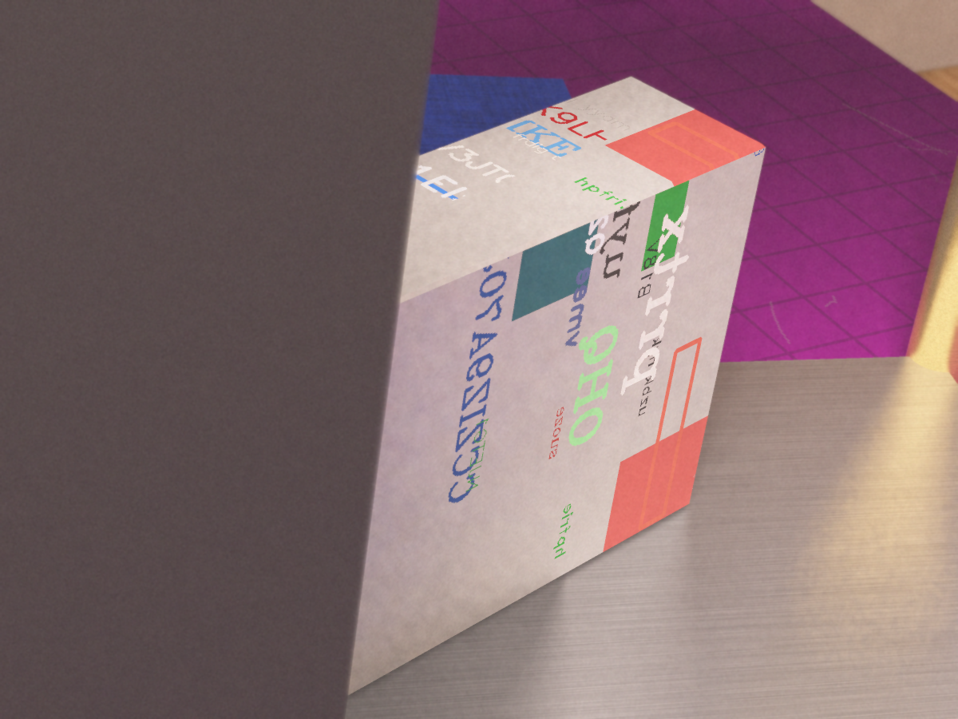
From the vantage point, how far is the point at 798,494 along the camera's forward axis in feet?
1.953

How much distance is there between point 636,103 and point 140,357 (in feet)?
1.004

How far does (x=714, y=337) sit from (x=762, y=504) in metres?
0.053

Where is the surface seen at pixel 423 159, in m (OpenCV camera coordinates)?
(-0.011, -0.040, 0.508)

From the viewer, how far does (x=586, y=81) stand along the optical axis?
81.1cm

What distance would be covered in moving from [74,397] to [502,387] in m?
0.258

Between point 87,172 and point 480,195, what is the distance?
0.878 ft

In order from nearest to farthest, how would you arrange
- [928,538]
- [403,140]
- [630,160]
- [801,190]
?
[403,140] → [630,160] → [928,538] → [801,190]

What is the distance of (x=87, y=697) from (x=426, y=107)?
1.713ft

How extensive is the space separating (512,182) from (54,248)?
274 millimetres

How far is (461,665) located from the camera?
52.5cm

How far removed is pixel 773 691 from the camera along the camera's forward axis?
53.2cm

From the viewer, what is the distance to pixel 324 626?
0.285 metres

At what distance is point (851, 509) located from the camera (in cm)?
59.3

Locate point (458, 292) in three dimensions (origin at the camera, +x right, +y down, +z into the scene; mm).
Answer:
(-4, -13, 474)

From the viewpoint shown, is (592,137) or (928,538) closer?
(592,137)

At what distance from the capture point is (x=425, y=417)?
0.485m

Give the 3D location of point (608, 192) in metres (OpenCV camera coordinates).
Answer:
(0.026, -0.034, 0.507)

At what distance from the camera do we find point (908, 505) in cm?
59.7

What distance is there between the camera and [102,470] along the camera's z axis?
255mm

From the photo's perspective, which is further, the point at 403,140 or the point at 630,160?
the point at 630,160

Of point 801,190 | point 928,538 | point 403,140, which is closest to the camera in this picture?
point 403,140
